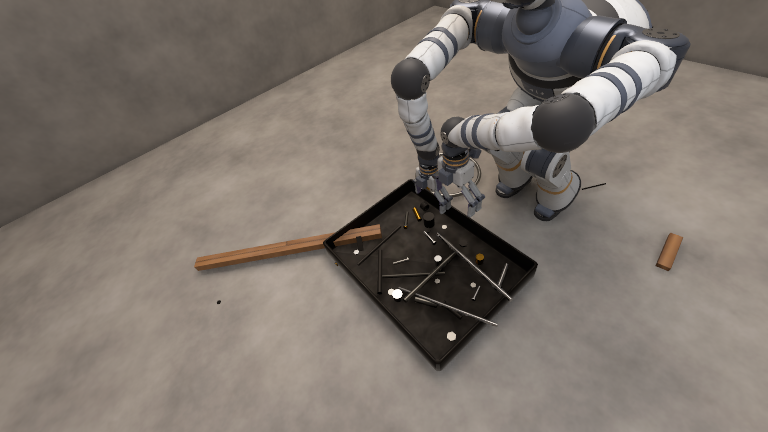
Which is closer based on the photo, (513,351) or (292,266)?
(513,351)

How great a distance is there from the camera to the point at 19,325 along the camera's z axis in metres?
1.279

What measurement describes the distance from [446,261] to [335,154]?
0.825 m

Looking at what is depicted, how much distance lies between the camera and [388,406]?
90.2 centimetres

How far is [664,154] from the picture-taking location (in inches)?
51.82

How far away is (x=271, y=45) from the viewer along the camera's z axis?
2075mm

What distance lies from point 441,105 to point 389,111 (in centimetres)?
27.7

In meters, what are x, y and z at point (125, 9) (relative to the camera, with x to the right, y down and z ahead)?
(-1.211, -0.967, 1.579)

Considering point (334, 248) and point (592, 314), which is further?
point (334, 248)

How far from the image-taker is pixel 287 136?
182.1 cm

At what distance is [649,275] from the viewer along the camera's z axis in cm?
101.8

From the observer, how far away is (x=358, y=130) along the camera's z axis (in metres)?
1.752

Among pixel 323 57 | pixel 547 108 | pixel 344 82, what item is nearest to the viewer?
pixel 547 108

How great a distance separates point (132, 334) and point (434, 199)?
1.175m

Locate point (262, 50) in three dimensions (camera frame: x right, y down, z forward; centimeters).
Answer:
(-74.1, -100.9, 205.6)

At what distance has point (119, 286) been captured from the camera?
4.347 feet

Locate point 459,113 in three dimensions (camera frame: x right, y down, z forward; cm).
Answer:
(38.2, -51.9, 170.7)

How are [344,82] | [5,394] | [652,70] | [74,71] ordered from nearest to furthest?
1. [652,70]
2. [5,394]
3. [74,71]
4. [344,82]

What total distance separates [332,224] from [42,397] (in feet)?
3.526

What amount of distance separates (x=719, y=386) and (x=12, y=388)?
2.066 metres

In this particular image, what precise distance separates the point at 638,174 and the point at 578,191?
0.332m

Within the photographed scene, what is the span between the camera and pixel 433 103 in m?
1.802

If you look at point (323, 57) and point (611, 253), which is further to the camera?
point (323, 57)
